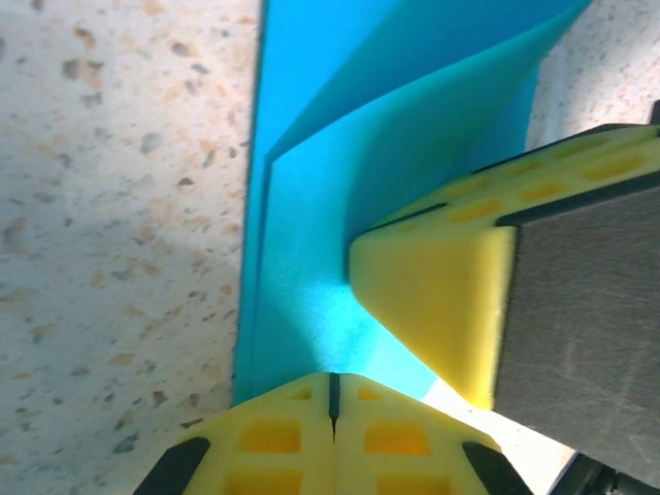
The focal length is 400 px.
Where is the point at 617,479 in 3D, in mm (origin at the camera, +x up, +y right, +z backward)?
(-170, 210, -291)

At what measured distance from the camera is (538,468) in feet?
0.76

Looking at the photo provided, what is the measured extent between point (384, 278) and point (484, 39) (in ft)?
0.22

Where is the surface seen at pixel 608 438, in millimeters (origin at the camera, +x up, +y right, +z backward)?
(-33, 48, -68)

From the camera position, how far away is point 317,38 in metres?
0.07

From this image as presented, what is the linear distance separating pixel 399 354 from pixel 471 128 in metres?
0.07

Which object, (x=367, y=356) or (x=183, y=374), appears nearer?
(x=183, y=374)

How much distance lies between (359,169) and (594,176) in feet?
0.14

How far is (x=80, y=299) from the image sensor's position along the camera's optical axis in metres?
0.06

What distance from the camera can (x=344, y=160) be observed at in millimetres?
84

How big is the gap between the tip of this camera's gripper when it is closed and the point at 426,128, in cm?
6.6

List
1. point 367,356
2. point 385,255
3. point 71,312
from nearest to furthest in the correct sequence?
point 71,312 < point 385,255 < point 367,356

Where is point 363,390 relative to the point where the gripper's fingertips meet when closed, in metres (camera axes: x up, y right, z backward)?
(0.005, 0.005, 0.012)

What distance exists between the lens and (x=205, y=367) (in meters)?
0.08

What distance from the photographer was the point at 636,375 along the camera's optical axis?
2.48 inches

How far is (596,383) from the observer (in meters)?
0.07

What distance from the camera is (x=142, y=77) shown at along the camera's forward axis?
0.06m

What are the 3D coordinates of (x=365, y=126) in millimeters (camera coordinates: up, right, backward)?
(25, 8, -85)

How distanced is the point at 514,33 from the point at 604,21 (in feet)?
0.20

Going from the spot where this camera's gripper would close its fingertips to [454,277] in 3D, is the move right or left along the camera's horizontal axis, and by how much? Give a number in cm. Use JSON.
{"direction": "right", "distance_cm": 2.0}

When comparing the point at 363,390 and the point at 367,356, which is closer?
the point at 363,390

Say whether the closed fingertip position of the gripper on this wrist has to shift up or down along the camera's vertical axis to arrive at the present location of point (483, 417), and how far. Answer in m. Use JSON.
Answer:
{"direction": "down", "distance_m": 0.036}

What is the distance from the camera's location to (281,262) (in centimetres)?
8.3

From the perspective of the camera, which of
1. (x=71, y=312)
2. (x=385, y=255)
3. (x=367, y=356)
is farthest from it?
(x=367, y=356)

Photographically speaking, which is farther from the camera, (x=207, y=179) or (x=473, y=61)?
(x=473, y=61)

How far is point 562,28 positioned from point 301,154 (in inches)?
3.70

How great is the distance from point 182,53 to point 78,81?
0.01 metres
